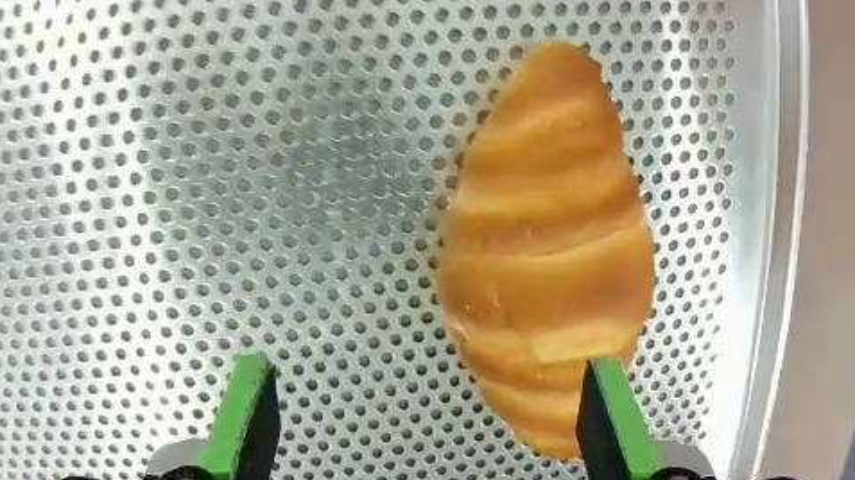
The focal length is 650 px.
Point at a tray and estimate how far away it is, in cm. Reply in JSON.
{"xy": [171, 88], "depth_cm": 20.0}
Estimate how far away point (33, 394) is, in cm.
21.4
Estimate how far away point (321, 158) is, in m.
0.211
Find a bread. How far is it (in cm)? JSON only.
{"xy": [545, 280], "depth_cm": 18.4}
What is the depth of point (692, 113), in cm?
22.8
